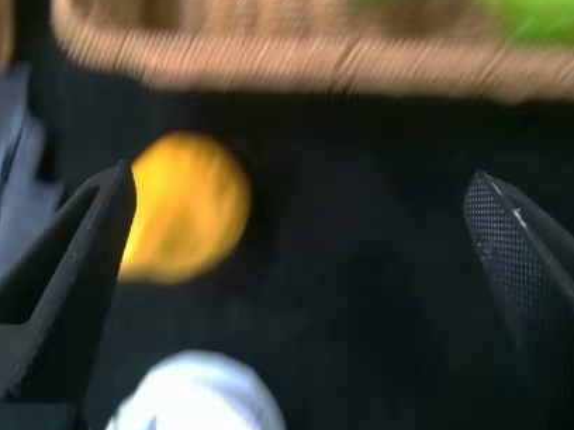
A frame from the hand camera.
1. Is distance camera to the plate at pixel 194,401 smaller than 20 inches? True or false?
true
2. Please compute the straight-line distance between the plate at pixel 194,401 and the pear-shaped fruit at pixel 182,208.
4.6 inches
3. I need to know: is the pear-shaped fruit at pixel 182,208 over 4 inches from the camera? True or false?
true
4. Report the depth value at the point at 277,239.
10.4 inches
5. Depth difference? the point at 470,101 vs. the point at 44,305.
6.1 inches
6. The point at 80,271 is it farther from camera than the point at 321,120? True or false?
false
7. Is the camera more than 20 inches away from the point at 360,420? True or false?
false
